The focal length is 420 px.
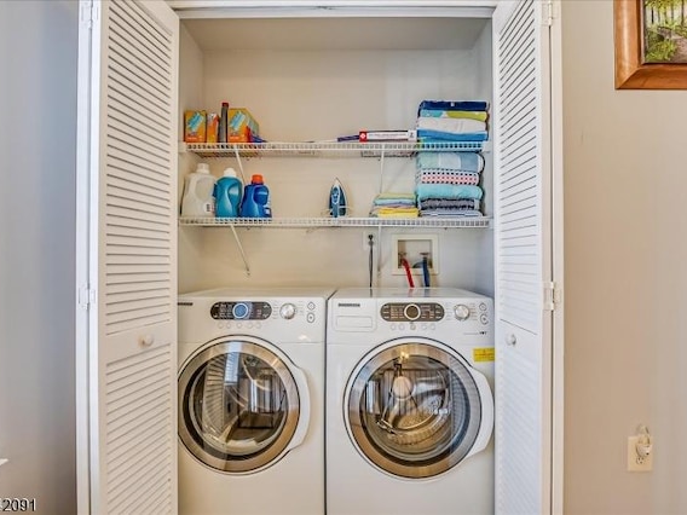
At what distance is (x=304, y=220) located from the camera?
2015mm

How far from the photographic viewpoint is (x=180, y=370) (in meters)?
1.68

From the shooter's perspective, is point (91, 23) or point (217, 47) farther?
point (217, 47)

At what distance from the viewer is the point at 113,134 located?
49.4 inches

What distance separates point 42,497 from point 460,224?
6.05 ft

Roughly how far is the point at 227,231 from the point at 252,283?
0.32 metres

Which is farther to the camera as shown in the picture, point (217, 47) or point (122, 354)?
point (217, 47)

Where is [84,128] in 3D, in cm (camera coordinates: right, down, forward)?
(-71, -36, 118)

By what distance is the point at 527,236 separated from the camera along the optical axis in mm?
1286

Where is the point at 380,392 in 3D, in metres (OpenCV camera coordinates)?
(0.15, 0.54, 1.66)

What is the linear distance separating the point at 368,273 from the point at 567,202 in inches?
43.8

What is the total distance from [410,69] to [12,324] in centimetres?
210

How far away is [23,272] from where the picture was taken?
1241 mm

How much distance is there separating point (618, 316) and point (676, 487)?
25.8 inches

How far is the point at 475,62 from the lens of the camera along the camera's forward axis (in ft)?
7.32

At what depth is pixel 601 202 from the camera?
1.45 meters

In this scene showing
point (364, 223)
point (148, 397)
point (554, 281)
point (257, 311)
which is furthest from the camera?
point (364, 223)

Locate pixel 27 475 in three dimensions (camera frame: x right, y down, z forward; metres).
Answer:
(-0.93, 0.65, 1.27)

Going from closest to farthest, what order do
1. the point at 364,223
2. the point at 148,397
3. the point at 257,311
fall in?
the point at 148,397, the point at 257,311, the point at 364,223

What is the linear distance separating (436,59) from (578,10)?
903 mm

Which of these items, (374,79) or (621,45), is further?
(374,79)

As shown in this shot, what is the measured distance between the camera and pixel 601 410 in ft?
4.80

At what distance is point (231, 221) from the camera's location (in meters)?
2.03
